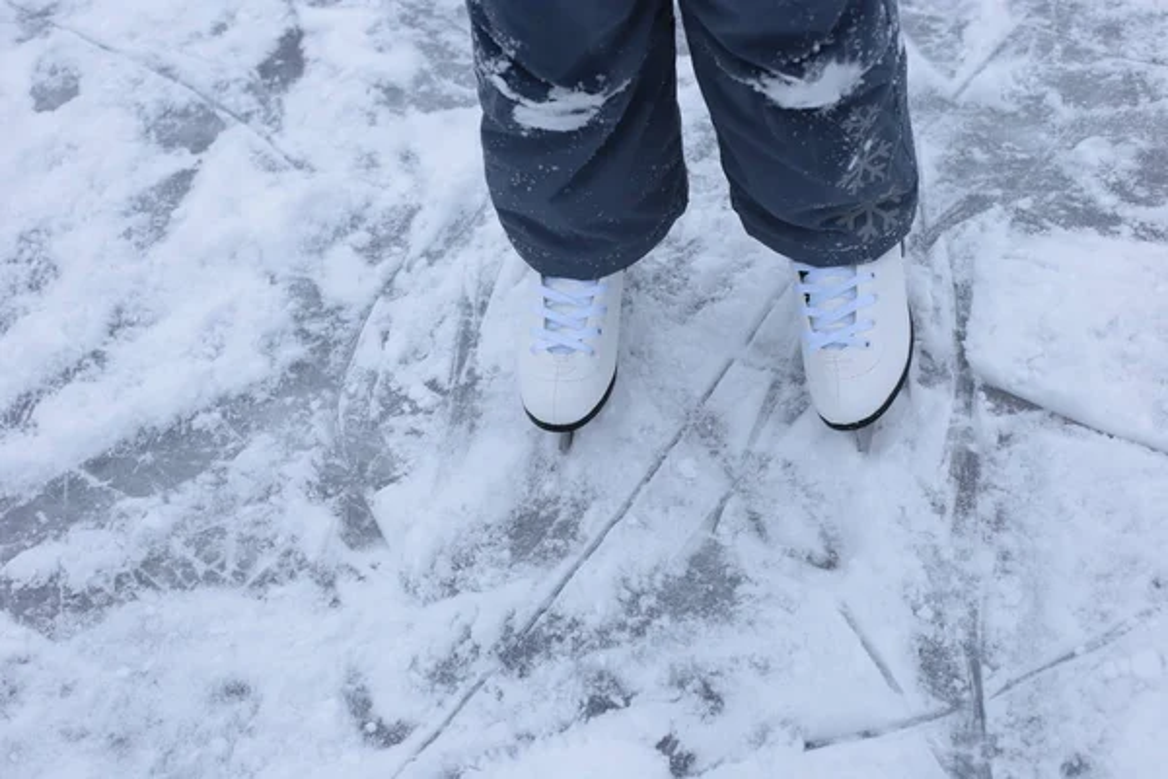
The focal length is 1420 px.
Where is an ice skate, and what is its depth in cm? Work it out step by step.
Location: (855, 339)
Opposite edges: (857, 265), (861, 448)
Apparent size = sqrt((861 - 857)**2 + (448 - 265)**2) = 183 px
True size ~ 15.0 cm
Distance = focal length * true size / apparent size = 1420 * 15.0 / 183 = 116.4 cm
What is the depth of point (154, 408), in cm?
129.8
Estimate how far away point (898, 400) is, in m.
1.196
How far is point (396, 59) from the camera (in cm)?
152.5
